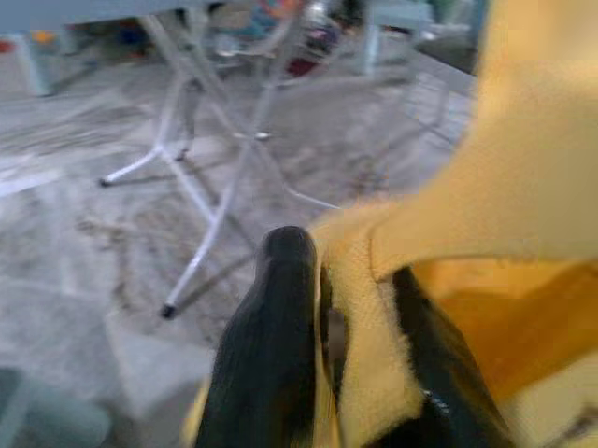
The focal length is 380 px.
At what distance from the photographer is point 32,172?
1.18m

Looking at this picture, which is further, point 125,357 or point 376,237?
point 125,357

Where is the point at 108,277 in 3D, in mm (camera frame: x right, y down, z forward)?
(-476, 139, 929)

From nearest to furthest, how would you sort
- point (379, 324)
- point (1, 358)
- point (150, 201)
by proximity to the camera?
point (379, 324), point (1, 358), point (150, 201)

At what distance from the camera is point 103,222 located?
3.429ft

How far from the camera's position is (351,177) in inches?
48.76

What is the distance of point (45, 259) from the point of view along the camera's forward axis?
0.95 metres

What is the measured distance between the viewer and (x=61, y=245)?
0.98 metres

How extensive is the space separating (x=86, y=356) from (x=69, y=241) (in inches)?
13.37

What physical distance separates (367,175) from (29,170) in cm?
106.4

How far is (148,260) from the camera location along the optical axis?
0.97 m

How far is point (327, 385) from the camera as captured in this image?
0.06m

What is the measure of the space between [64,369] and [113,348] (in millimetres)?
97

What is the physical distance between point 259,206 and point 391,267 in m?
1.07

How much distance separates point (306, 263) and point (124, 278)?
0.97 metres

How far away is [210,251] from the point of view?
995 millimetres

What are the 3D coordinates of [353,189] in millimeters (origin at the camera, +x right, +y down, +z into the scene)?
(158, -101, 1202)

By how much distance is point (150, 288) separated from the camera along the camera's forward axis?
0.91 m

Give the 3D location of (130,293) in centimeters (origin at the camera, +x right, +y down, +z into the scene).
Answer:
(-41.2, 17.3, 90.3)

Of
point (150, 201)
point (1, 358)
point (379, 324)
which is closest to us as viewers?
point (379, 324)

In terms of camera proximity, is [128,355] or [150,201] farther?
[150,201]

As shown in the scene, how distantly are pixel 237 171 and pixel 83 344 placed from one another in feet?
1.65

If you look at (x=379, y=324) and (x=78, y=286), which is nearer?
(x=379, y=324)
